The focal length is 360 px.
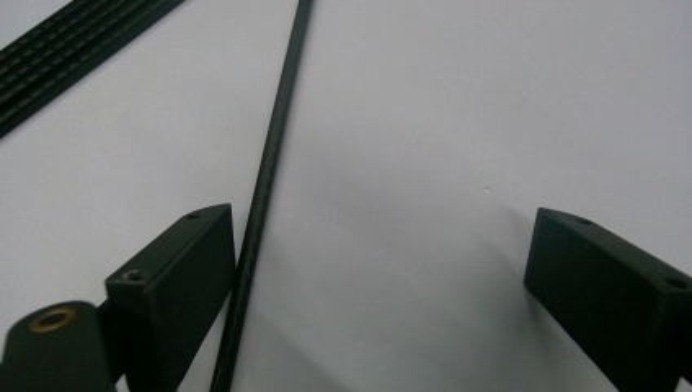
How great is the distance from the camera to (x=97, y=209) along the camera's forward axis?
0.109 metres

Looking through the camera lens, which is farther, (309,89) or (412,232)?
(309,89)

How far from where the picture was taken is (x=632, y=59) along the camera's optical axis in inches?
5.50

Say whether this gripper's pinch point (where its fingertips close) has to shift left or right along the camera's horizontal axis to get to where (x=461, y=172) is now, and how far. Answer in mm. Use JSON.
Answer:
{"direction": "right", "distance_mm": 29}

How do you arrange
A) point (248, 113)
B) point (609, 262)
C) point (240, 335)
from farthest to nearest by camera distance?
point (248, 113) > point (240, 335) > point (609, 262)

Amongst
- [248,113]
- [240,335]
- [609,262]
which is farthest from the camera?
[248,113]

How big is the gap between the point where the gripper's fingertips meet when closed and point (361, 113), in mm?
38

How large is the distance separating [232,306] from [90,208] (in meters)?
0.056

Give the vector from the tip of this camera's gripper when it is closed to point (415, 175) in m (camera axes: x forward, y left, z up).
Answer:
(0.004, -0.014, 0.013)

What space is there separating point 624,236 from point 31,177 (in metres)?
0.189

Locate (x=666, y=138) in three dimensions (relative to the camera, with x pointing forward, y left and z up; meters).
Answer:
(0.125, -0.114, 0.020)

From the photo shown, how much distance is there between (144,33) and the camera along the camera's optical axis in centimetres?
13.9

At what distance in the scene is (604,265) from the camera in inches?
2.62

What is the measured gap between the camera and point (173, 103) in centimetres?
12.6

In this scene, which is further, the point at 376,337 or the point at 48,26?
the point at 48,26

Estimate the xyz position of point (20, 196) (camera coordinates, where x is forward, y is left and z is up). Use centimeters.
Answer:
(11.1, 10.2, 0.0)

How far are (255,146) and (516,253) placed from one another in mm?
90

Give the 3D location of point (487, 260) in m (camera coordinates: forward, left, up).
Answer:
(0.106, -0.042, -0.019)

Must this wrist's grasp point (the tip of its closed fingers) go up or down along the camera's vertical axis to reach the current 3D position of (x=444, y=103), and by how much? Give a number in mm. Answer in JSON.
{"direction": "up", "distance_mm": 40}

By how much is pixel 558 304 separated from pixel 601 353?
0.040ft

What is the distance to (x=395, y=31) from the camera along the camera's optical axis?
0.467 ft

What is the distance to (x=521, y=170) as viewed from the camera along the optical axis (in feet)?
0.389

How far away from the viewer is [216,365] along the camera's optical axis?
94 mm

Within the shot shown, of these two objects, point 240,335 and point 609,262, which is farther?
point 240,335

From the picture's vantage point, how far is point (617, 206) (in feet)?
0.375

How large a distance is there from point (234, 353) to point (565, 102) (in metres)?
0.140

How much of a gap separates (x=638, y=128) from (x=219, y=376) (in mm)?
160
